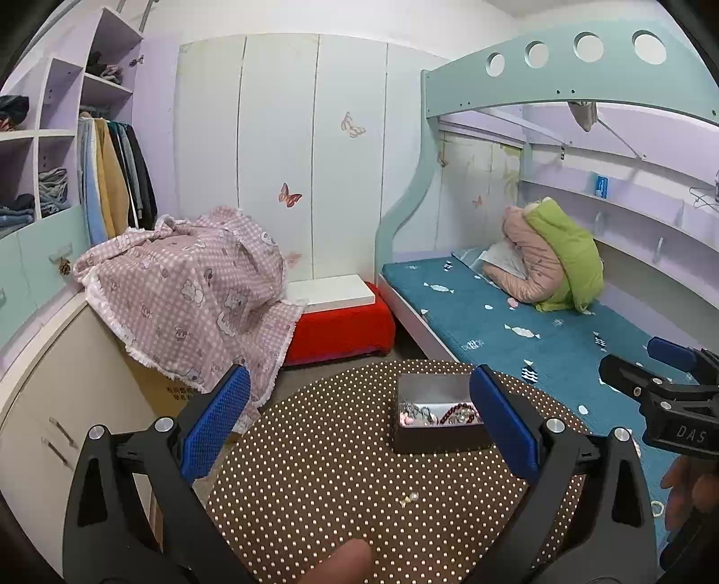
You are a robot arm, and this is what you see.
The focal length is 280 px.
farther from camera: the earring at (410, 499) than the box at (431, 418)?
no
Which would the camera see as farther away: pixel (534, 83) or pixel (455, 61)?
pixel (455, 61)
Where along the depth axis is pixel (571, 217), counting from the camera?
134 cm
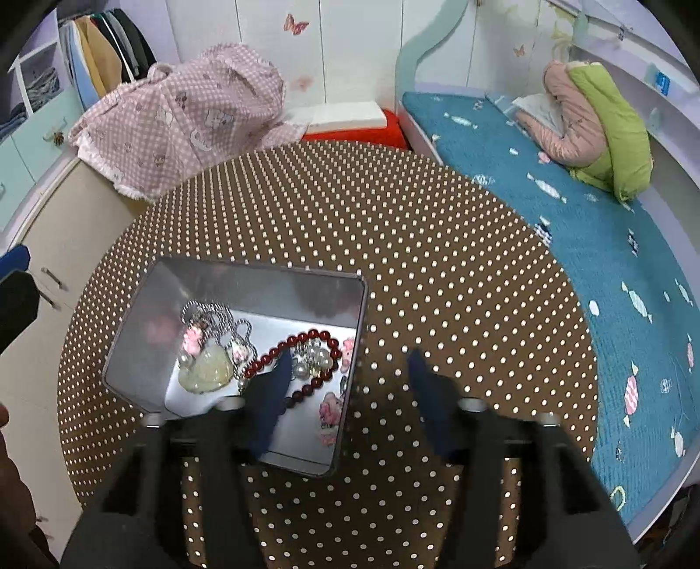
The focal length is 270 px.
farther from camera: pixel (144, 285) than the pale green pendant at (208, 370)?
no
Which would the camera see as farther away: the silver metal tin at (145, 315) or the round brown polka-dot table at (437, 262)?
the round brown polka-dot table
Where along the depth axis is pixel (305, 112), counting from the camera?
116 cm
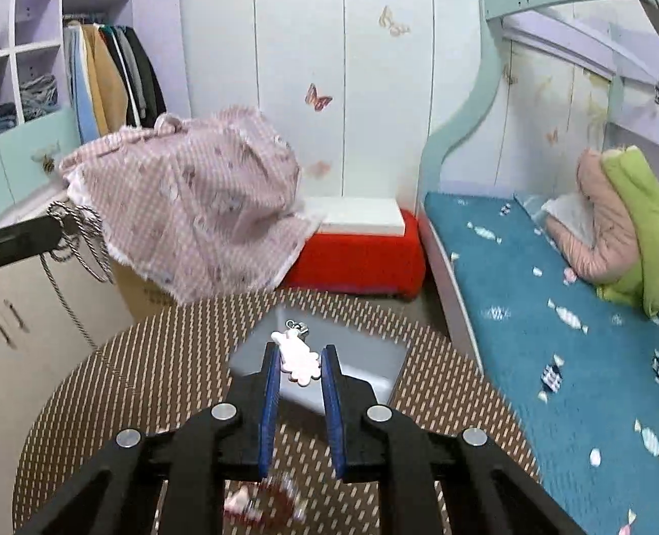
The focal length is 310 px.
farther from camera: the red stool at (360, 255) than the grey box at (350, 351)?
yes
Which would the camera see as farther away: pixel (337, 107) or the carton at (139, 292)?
pixel (337, 107)
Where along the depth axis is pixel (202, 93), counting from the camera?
125 cm
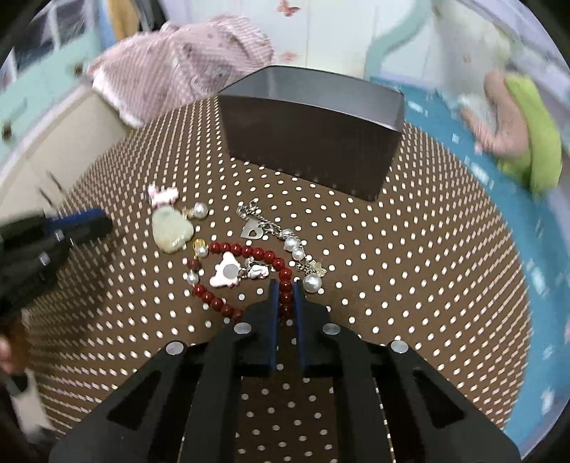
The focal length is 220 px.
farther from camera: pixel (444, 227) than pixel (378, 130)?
yes
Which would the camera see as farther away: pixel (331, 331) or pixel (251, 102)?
pixel (251, 102)
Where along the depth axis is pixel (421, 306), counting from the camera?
12 cm
